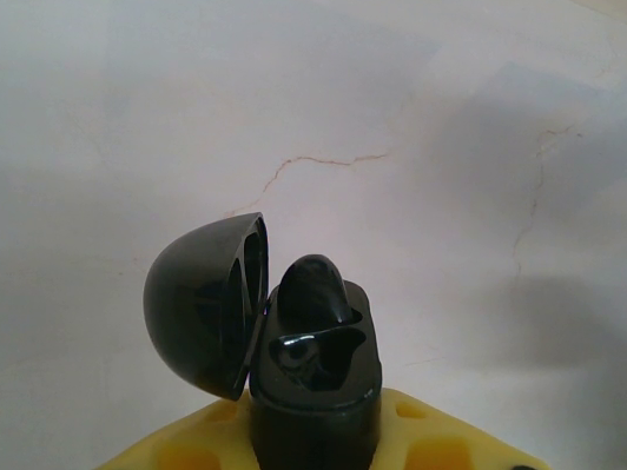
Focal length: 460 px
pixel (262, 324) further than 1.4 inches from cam Yes.
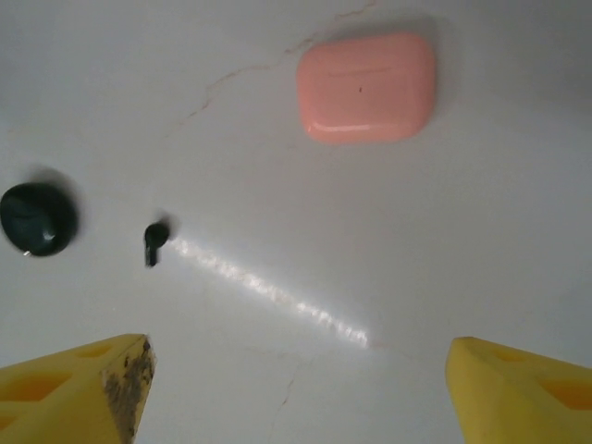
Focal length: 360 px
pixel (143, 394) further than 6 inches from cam No.
